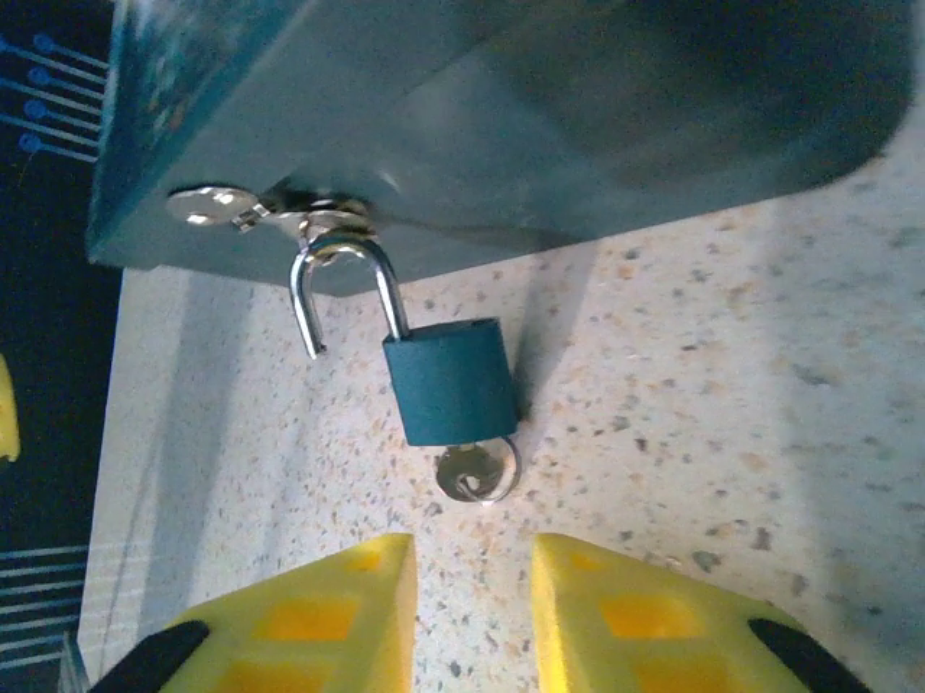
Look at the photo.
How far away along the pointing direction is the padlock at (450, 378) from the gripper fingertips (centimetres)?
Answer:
3.2 centimetres ahead.
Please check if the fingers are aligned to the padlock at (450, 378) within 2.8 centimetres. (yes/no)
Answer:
Yes.
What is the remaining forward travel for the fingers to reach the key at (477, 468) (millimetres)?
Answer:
37 millimetres more.
